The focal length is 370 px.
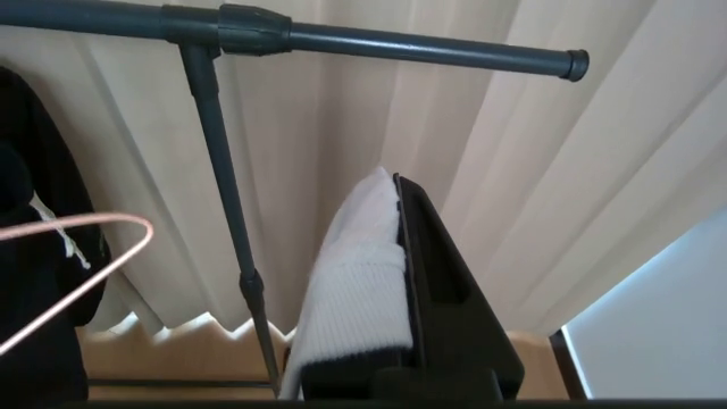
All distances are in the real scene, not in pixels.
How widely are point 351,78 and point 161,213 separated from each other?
57.9 centimetres

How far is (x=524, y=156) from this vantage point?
719 mm

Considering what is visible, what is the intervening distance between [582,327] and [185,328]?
54.28 inches

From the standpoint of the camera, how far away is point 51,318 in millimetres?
563

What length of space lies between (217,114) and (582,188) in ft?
2.430

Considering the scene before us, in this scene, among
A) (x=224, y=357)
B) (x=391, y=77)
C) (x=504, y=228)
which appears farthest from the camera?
(x=224, y=357)

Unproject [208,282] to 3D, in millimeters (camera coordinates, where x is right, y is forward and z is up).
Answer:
(-445, 1054, -219)

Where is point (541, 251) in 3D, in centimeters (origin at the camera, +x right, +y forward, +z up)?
(46.2, 95.6, -11.9)

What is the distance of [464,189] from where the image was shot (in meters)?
0.800

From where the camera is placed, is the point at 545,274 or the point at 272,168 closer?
the point at 272,168

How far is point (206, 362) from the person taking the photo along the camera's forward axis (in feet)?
4.124

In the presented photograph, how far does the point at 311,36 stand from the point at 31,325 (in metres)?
0.556

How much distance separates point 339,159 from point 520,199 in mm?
406

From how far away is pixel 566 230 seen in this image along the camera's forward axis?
0.883 metres

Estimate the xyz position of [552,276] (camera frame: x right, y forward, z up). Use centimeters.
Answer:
(54.0, 105.1, -20.2)

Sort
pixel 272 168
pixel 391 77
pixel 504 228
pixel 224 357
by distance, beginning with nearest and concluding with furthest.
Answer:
1. pixel 391 77
2. pixel 272 168
3. pixel 504 228
4. pixel 224 357

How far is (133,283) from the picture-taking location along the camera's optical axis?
104.2 centimetres

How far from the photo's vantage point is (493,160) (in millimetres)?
732

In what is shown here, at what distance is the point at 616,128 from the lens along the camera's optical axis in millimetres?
659

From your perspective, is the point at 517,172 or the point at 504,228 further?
the point at 504,228

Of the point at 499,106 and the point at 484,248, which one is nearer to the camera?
the point at 499,106

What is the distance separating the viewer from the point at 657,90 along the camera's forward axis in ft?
1.962

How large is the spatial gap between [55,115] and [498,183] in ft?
2.798
